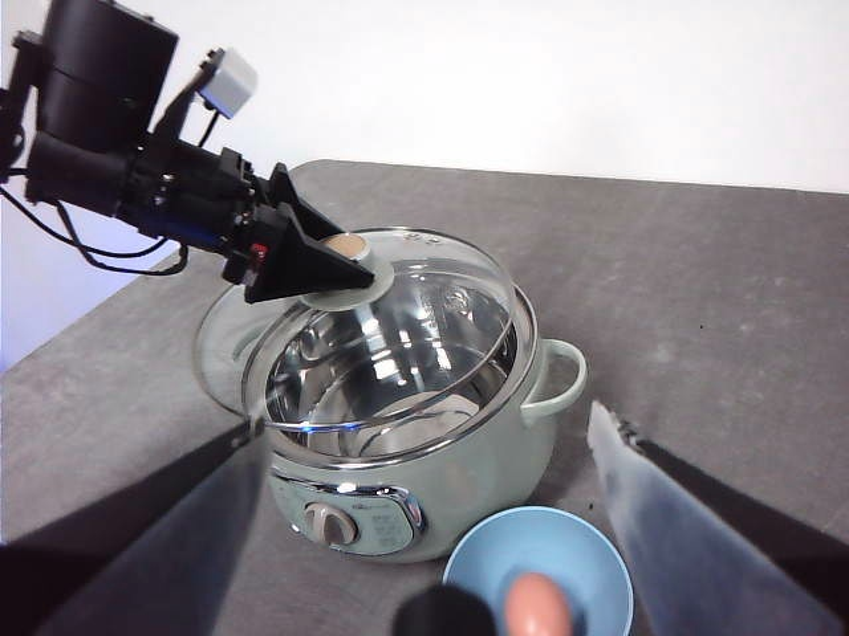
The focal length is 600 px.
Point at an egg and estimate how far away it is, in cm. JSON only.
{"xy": [535, 603], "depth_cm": 38.6}
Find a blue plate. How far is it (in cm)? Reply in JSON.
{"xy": [549, 542], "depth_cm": 42.5}
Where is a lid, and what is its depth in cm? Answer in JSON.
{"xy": [349, 361], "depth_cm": 53.1}
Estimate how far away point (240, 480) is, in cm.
11.1
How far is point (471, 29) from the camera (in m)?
0.818
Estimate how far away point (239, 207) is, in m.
0.365
